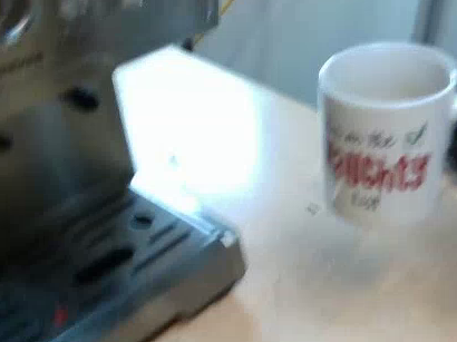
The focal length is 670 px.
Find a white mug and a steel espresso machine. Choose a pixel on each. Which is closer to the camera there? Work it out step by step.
White mug: at (394, 150), depth ≈ 39.8 cm
Steel espresso machine: at (32, 269), depth ≈ 49.2 cm
Comparison: 39.8 < 49.2
Closer: white mug
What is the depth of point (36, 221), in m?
0.52
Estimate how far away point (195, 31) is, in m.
0.41
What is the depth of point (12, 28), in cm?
31.7
